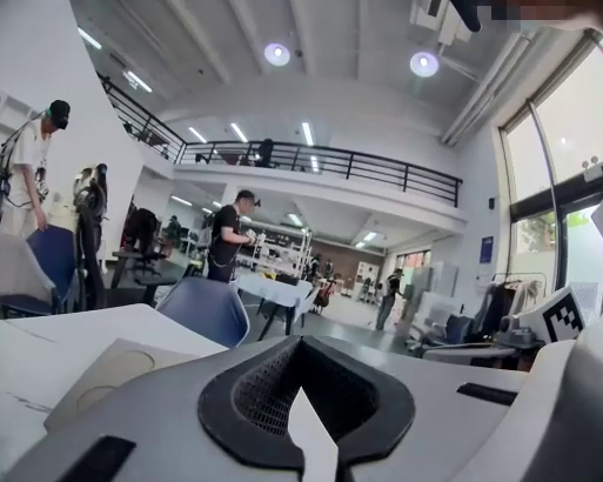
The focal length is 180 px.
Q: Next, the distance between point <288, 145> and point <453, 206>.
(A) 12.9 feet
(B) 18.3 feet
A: A
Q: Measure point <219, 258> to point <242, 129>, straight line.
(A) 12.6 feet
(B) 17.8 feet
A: B
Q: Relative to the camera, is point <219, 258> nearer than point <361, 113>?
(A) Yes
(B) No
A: A
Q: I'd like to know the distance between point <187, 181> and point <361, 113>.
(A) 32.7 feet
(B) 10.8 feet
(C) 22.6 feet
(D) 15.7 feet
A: D
